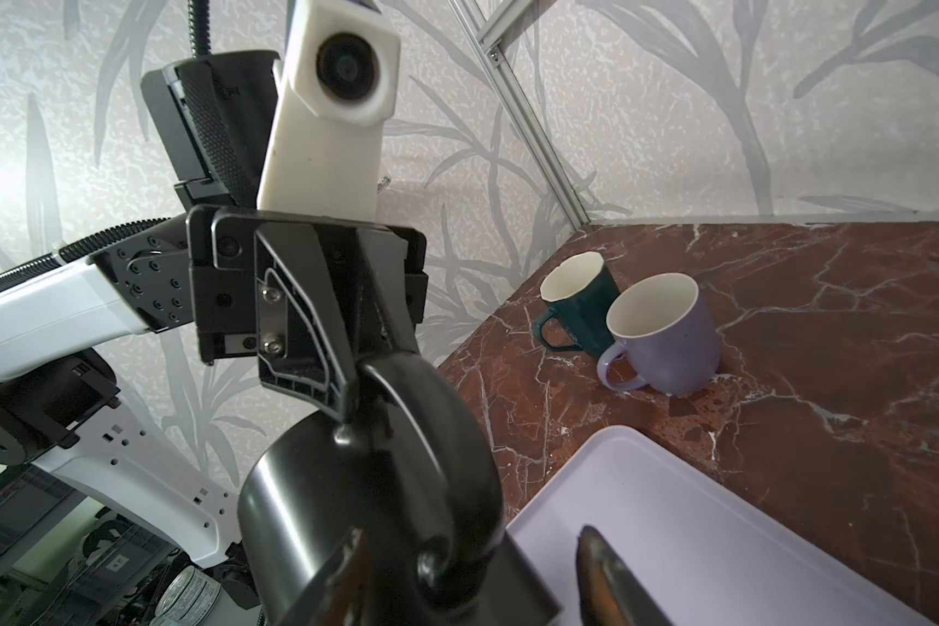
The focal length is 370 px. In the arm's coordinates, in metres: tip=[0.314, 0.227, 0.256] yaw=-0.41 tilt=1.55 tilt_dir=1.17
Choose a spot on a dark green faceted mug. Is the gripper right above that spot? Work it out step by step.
Dark green faceted mug: at (584, 297)
Going straight down, the gripper lands at: (498, 567)
Offset right in the picture ≈ 0.062 m
Offset up in the picture ≈ 0.327 m
Picture right, in the arm's axes = (cos(yaw), sin(yaw)) = (cos(-0.41), sin(-0.41)) = (0.917, -0.399)
Picture up, in the arm's axes = (-sin(yaw), cos(yaw)) = (0.399, 0.917)
Move = offset right * picture right + offset up * picture up = 0.062 * (0.917, -0.399) + 0.327 * (0.399, 0.917) = (0.187, 0.275) m
New position = tip + move = (0.314, 0.227) + (0.187, 0.275) = (0.501, 0.502) m
Length of the move = sqrt(0.187^2 + 0.275^2) = 0.333 m
Lined up (within 0.02 m)? 0.333 >= 0.02, so no
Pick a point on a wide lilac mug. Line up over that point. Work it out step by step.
Wide lilac mug: at (657, 302)
Going straight down, the gripper lands at: (498, 567)
Offset right in the picture ≈ 0.123 m
Offset up in the picture ≈ 0.306 m
Picture right, in the arm's axes = (cos(yaw), sin(yaw)) = (cos(-0.41), sin(-0.41)) = (0.917, -0.399)
Picture up, in the arm's axes = (-sin(yaw), cos(yaw)) = (0.399, 0.917)
Move = offset right * picture right + offset up * picture up = 0.123 * (0.917, -0.399) + 0.306 * (0.399, 0.917) = (0.235, 0.232) m
New position = tip + move = (0.314, 0.227) + (0.235, 0.232) = (0.549, 0.459) m
Length of the move = sqrt(0.235^2 + 0.232^2) = 0.330 m
Already lined up (within 0.02 m)? 0.330 >= 0.02, so no
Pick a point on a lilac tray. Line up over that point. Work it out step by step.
Lilac tray: at (752, 593)
Going straight down, the gripper lands at: (498, 567)
Offset right in the picture ≈ 0.055 m
Offset up in the picture ≈ 0.077 m (measured in the arm's xy plane; from this camera angle, the point appears below the landing spot)
Picture right, in the arm's axes = (cos(yaw), sin(yaw)) = (cos(-0.41), sin(-0.41)) = (0.917, -0.399)
Picture up, in the arm's axes = (-sin(yaw), cos(yaw)) = (0.399, 0.917)
Move = offset right * picture right + offset up * picture up = 0.055 * (0.917, -0.399) + 0.077 * (0.399, 0.917) = (0.081, 0.049) m
New position = tip + move = (0.314, 0.227) + (0.081, 0.049) = (0.395, 0.276) m
Length of the move = sqrt(0.081^2 + 0.049^2) = 0.095 m
Already lined up (within 0.02 m)? 0.095 >= 0.02, so no
